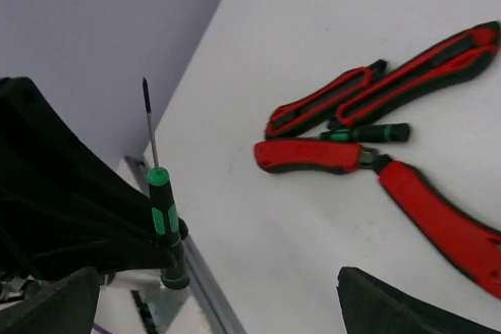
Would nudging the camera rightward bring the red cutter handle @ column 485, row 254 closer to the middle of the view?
yes
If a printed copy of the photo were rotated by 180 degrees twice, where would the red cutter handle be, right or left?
right
